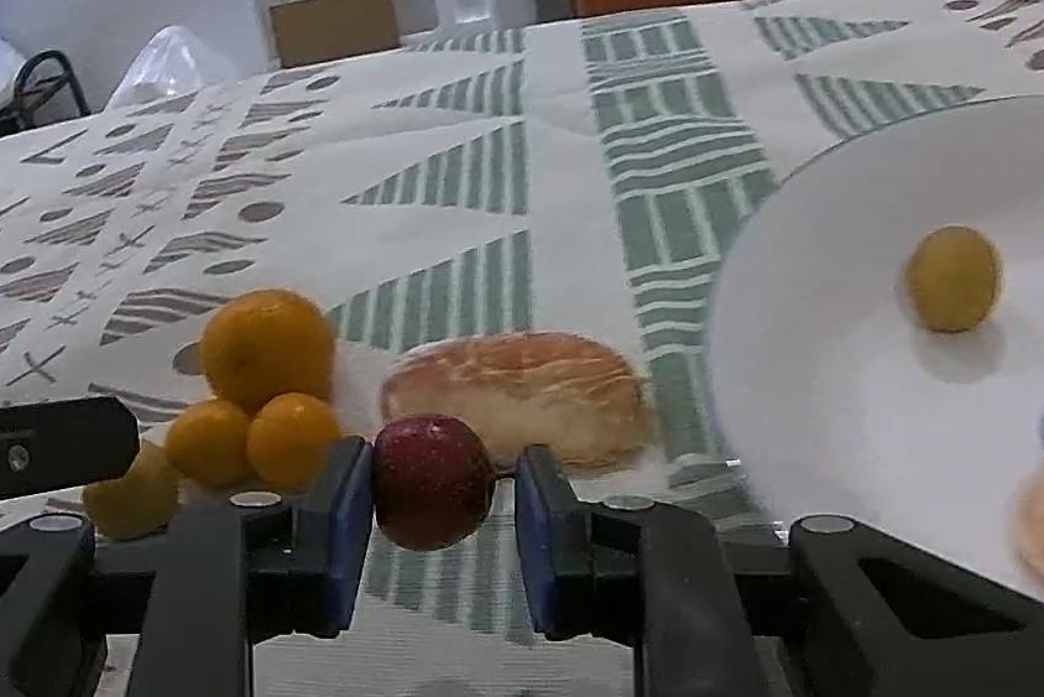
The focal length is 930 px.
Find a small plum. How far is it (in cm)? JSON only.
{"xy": [431, 479], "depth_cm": 12.6}
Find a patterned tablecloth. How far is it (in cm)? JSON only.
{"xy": [424, 191], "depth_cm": 34.8}
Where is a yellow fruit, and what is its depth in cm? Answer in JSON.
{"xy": [953, 277], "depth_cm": 20.6}
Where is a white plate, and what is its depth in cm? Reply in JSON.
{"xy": [819, 214], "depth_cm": 22.7}
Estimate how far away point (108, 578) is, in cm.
8.3
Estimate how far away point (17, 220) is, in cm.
43.4
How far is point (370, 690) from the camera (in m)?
0.174
